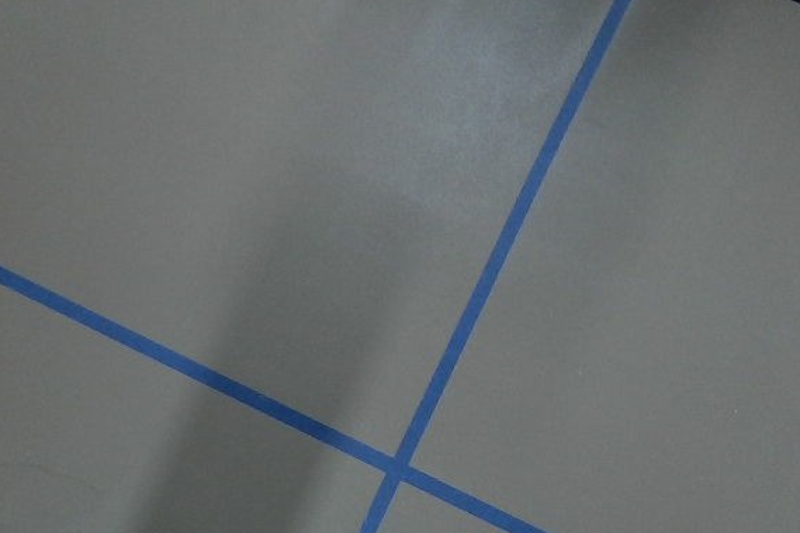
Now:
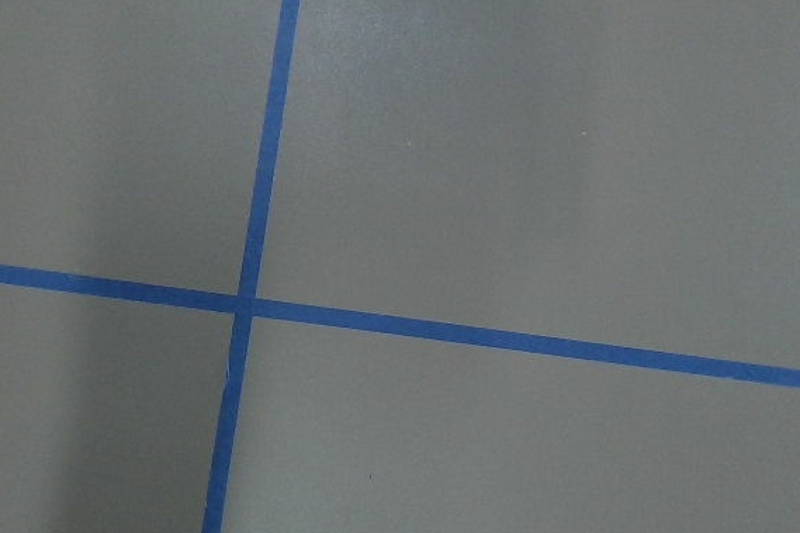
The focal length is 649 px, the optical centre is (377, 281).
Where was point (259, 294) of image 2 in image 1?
[413, 463]
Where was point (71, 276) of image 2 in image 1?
[260, 395]
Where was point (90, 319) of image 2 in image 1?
[264, 438]
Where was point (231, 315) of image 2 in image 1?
[380, 473]
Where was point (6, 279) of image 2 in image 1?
[207, 380]
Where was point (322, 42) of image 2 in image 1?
[530, 262]
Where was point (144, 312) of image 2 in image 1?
[310, 447]
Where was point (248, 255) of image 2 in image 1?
[413, 425]
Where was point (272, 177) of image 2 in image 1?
[453, 364]
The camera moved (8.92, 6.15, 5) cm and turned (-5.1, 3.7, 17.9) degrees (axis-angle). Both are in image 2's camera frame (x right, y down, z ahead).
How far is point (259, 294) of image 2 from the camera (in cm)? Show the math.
Match in image 1: (413, 463)
Lens distortion: small
With the camera's turn undone = (413, 463) rotated by (5.1, -3.7, -17.9) degrees = (415, 389)
Disparity in x = 415 - 259 = 156 px
Pixels from centre = 415 - 377 = 38 px
Depth = (focal length * move right - pixels from centre * move ahead) / disparity = (649 * 8.92 - 38 * 5) / 156 = (5789.08 - 190) / 156 = 5599.08 / 156 = 35.9 cm
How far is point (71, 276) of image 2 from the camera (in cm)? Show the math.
Match in image 1: (260, 395)
Lens distortion: small
With the camera's turn undone = (260, 395) rotated by (5.1, -3.7, -17.9) degrees = (251, 375)
Disparity in x = 251 - 71 = 180 px
Pixels from centre = 251 - 377 = -126 px
Depth = (focal length * move right - pixels from centre * move ahead) / disparity = (649 * 8.92 - (-126) * 5) / 180 = (5789.08 - (-630)) / 180 = 6419.08 / 180 = 35.7 cm
